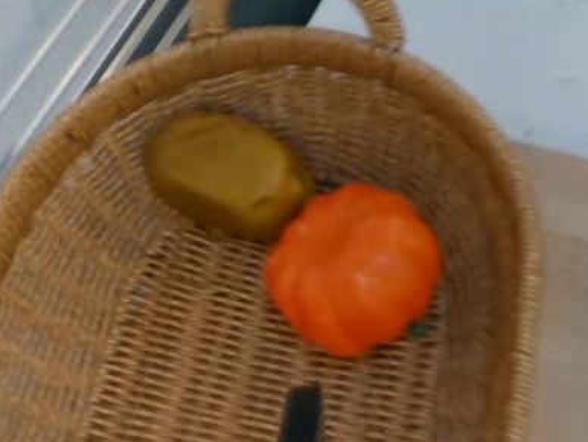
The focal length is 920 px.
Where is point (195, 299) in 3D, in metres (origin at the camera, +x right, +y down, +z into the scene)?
(-0.051, 0.041, 0.479)

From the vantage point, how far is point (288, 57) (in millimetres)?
467

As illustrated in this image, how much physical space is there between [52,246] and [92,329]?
0.047 m

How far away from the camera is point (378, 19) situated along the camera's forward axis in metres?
0.432

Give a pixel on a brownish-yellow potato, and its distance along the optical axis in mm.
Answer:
(226, 172), 443 mm

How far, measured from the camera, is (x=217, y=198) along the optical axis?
1.453 feet

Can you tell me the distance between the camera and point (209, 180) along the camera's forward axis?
17.48 inches

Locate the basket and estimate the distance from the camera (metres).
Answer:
(520, 269), 0.379 metres

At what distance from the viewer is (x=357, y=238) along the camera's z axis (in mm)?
404

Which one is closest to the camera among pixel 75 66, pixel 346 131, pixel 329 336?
pixel 329 336

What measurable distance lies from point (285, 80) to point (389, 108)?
57mm

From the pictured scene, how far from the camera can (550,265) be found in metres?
0.454

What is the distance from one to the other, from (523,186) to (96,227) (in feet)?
0.736

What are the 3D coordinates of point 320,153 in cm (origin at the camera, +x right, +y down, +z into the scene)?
(1.4, -3.7, 49.7)

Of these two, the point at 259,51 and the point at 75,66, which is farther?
the point at 75,66

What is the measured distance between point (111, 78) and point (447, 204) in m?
0.178

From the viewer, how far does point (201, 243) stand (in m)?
0.494

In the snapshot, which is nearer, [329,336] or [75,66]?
[329,336]

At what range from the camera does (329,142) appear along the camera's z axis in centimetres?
49.6

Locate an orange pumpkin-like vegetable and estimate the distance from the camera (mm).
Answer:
(354, 269), 398 mm
